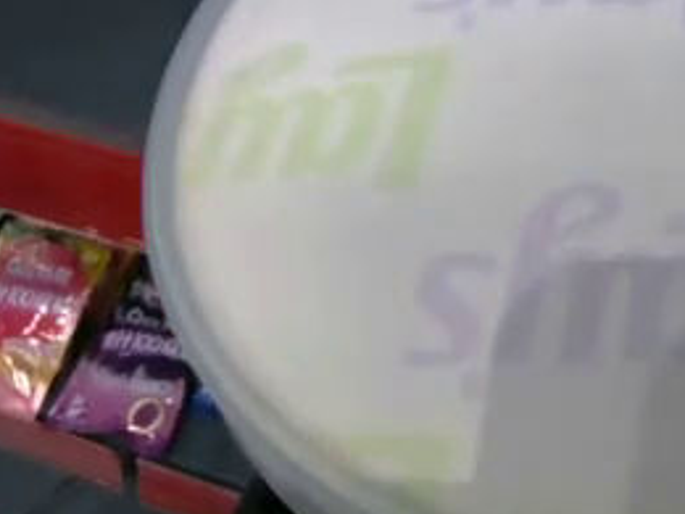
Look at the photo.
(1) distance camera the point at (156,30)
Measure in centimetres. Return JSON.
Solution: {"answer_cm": 38.5}
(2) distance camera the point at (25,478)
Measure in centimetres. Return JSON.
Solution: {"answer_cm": 118.7}
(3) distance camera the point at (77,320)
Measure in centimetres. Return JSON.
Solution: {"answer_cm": 78.2}
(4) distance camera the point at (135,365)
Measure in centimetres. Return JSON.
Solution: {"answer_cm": 75.3}
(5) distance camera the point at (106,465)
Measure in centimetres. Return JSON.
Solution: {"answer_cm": 74.2}
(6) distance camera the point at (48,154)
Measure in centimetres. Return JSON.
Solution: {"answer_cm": 35.6}
